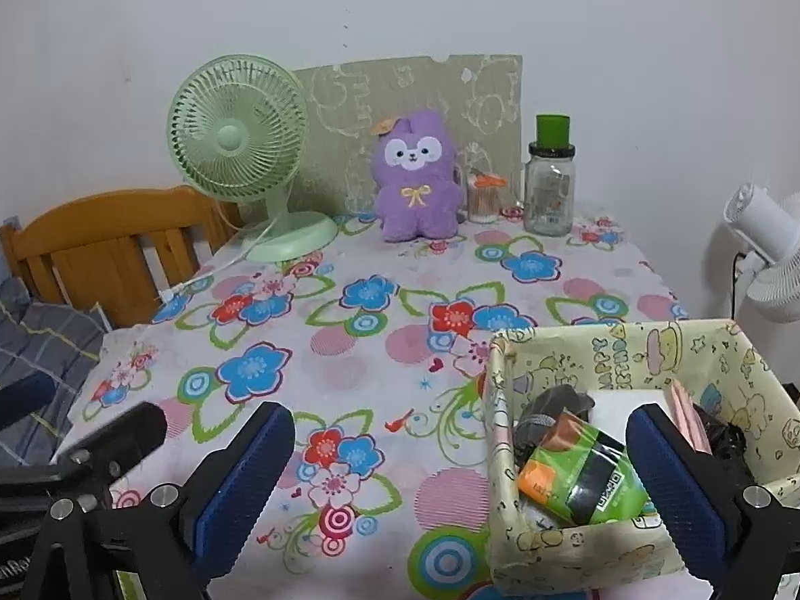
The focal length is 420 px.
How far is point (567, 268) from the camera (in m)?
0.554
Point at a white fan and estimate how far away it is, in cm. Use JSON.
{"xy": [798, 240], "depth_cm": 58.4}
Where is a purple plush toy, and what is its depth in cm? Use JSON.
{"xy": [419, 197], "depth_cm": 61.9}
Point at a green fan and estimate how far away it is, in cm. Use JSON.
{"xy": [238, 118], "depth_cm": 45.6}
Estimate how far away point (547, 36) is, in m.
0.609
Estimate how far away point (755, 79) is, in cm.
61.4
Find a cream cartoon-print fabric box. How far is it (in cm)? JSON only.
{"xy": [712, 356], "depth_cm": 28.8}
